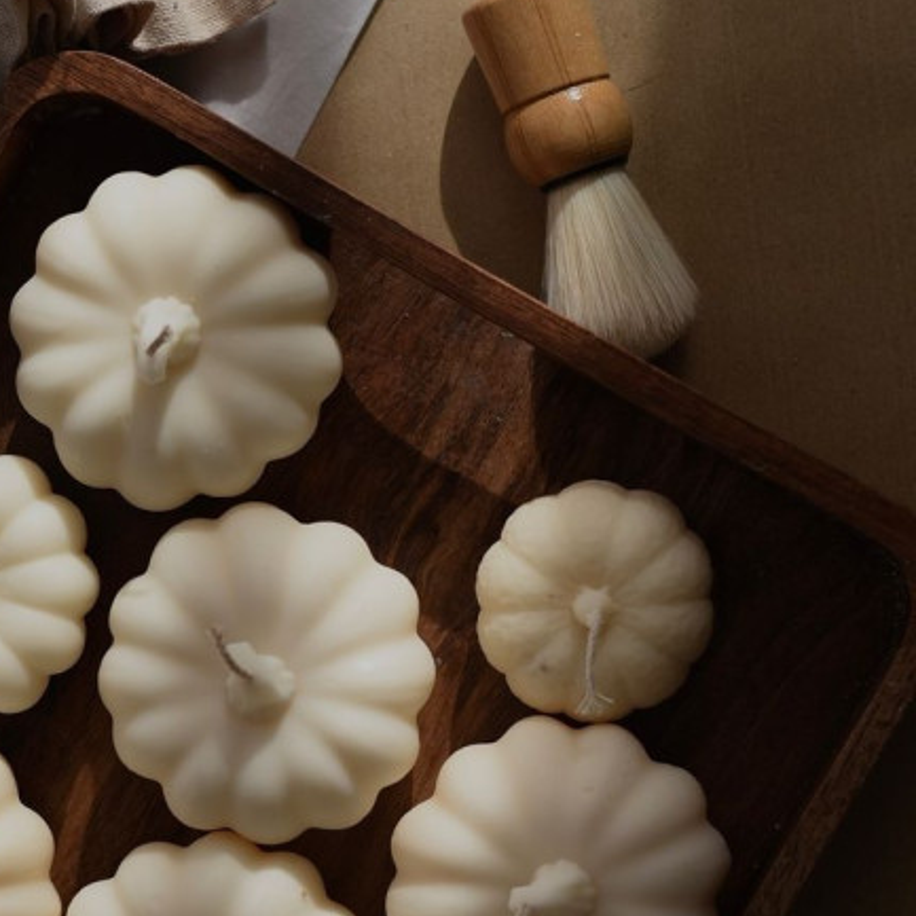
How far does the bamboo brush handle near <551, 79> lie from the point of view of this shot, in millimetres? It's roughly 701 mm from the lens.
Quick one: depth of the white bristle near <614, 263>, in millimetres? I'd estimate 697 mm.
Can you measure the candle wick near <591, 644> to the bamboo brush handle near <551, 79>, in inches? roughly 5.9 in
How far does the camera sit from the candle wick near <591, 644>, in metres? Roughly 0.653 m.
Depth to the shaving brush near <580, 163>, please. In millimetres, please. Estimated at 704 mm.
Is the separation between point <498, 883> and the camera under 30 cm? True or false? false
